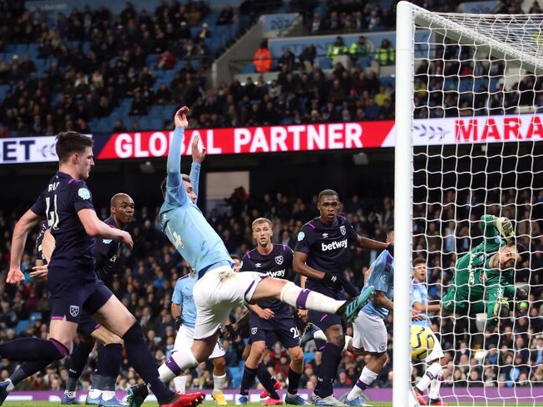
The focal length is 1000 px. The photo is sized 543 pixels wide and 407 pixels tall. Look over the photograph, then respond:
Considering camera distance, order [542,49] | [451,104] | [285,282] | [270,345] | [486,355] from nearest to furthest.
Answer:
[285,282], [542,49], [270,345], [486,355], [451,104]

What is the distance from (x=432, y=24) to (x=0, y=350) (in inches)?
182

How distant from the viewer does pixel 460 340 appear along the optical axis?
17.2 metres

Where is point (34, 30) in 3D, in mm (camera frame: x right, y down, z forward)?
(-7398, -5413, 31383)

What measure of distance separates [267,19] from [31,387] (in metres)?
14.1

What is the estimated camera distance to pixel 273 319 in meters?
12.3

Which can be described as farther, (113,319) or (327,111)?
(327,111)

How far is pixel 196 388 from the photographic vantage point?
63.1 ft

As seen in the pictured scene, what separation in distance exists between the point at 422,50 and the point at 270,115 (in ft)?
13.9

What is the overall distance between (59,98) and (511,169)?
1266 cm

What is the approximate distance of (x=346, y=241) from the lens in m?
11.4

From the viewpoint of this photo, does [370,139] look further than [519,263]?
Yes

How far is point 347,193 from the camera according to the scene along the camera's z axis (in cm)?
2556

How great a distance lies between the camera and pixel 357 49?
2653 cm

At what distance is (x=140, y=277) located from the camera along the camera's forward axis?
2327cm

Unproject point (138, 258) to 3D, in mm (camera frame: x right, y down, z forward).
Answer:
(-3272, 1360, 24666)

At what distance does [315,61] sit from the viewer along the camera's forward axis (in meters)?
27.4

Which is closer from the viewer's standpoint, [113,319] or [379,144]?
[113,319]

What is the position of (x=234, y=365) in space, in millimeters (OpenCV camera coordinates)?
(-732, 3182, 19600)

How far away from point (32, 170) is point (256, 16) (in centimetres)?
805

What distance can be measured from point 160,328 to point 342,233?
1012cm

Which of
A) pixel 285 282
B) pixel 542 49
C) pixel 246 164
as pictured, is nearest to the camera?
pixel 285 282

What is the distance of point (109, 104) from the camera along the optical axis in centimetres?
2696
